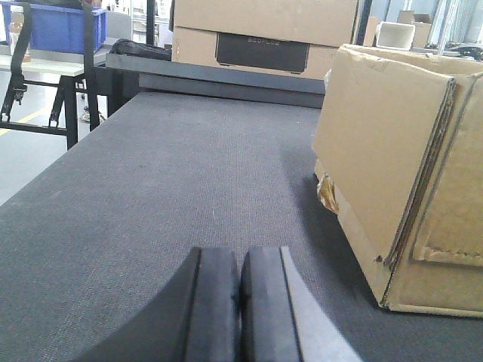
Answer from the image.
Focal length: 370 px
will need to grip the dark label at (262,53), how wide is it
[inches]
Approximately 2.8 inches.
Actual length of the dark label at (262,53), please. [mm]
Approximately 237 millimetres.
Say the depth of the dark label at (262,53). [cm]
Approximately 96.6 centimetres.
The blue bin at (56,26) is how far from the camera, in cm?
Approximately 131.4 centimetres.
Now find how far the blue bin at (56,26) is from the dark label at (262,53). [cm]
Approximately 80.1 centimetres.
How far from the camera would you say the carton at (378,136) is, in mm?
Approximately 346 millimetres.
